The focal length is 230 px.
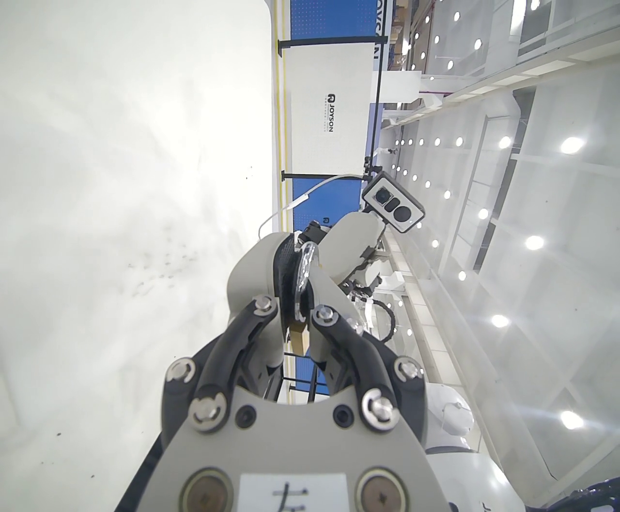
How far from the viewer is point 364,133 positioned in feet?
8.382

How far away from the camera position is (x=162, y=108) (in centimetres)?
22.6

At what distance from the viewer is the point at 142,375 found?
0.246 meters

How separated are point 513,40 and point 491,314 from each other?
6.955m

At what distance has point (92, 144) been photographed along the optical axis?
0.164 metres

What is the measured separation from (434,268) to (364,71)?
286.52 inches

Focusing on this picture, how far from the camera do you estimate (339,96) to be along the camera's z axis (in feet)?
7.885

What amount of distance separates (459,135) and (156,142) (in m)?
9.358

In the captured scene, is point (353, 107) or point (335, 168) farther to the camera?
point (335, 168)

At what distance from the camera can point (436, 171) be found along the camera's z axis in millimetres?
7776

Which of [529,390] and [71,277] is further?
[529,390]

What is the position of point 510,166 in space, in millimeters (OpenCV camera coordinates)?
(5666, -2437, 5960)

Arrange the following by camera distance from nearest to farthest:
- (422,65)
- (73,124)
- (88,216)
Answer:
(73,124) → (88,216) → (422,65)

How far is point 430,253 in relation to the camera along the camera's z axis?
8.056m

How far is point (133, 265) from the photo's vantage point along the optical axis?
218mm

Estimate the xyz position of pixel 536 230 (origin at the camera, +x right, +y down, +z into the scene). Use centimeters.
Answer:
(560.0, -62.3, 519.5)

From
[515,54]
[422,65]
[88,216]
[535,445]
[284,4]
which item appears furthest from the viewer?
[422,65]

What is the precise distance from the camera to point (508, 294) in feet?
18.522

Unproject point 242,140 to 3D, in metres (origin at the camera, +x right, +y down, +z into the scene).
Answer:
(-0.109, -0.210, 0.417)

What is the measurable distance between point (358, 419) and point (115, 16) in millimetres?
299

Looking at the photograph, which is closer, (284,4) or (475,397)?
(284,4)

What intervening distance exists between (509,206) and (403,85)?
465.3 cm

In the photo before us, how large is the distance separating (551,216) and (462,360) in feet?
14.562
